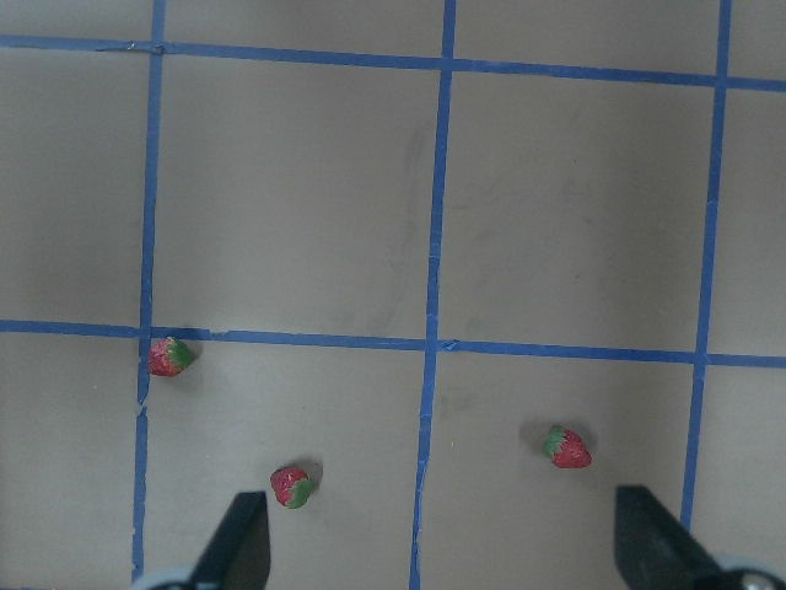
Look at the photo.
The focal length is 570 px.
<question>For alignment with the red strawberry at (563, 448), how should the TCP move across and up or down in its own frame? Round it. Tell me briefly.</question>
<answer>The gripper should go 12 centimeters right and 10 centimeters down.</answer>
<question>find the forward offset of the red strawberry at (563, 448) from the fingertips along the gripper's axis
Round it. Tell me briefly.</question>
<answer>About 30 centimeters along the axis.</answer>
